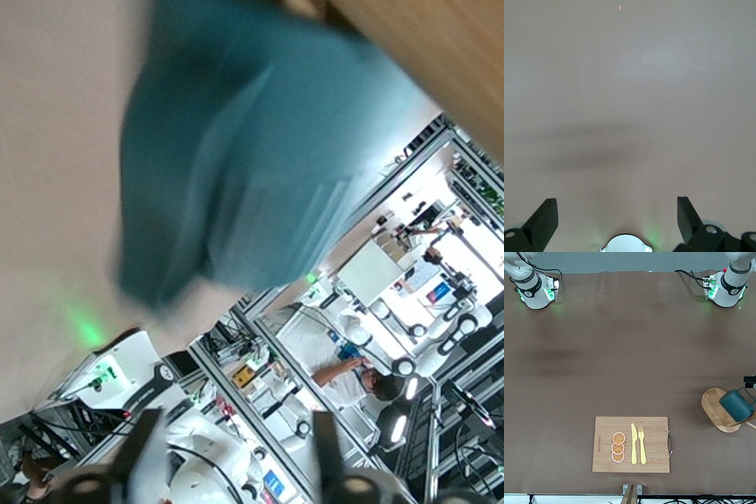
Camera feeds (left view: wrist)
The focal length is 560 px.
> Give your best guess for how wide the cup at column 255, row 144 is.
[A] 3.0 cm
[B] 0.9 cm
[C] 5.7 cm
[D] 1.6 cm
C
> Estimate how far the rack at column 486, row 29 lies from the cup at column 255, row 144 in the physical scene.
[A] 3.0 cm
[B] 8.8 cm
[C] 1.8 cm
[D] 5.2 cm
D
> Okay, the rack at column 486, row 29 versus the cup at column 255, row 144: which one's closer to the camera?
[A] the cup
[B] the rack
B
